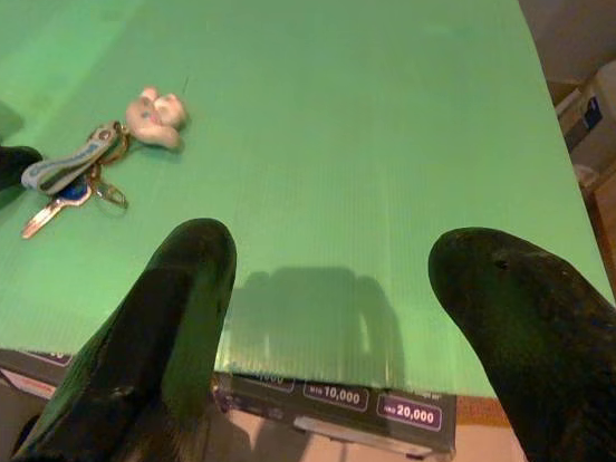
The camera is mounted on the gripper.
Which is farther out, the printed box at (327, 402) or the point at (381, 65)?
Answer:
The point at (381, 65).
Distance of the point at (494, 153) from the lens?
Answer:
31.5 centimeters.
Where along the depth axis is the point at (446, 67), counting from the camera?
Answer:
35.8 centimeters.
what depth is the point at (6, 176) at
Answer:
24.1 centimeters.
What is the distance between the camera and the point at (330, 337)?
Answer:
23.2 centimeters.
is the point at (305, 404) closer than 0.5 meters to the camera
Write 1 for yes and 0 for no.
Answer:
1
